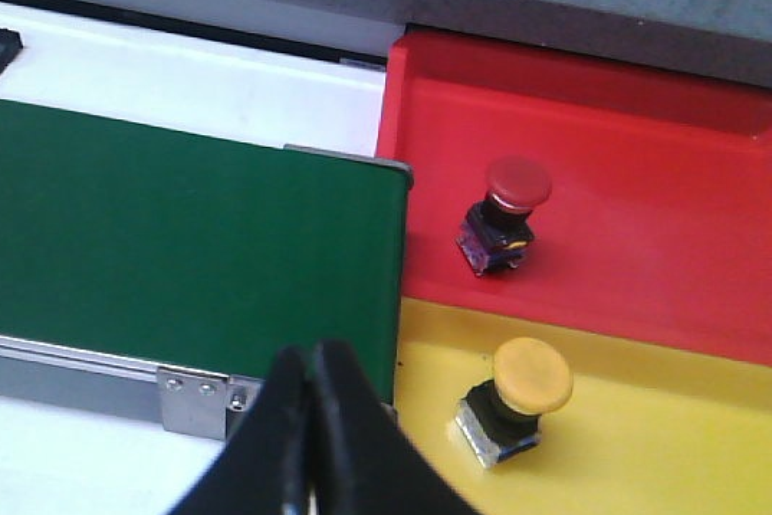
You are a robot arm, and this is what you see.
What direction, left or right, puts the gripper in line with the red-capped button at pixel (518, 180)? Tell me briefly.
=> Right.
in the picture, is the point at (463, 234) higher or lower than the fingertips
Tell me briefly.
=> The point at (463, 234) is higher in the picture.
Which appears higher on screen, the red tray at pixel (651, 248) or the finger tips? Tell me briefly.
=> The red tray at pixel (651, 248) is higher in the image.
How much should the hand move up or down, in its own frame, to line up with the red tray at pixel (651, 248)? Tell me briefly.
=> The gripper should go 127 mm down.
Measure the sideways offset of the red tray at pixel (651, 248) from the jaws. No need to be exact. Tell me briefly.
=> Looks like 230 mm right.
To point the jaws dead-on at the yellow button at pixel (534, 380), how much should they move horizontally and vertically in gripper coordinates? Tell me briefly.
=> Go 102 mm right and 123 mm down.
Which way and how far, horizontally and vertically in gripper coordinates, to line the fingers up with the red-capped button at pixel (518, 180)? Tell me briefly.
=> You'd move 117 mm right and 60 mm down.
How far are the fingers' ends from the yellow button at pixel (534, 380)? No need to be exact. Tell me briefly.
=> roughly 246 mm
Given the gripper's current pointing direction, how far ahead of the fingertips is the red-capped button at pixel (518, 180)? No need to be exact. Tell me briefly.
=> Something like 295 mm.
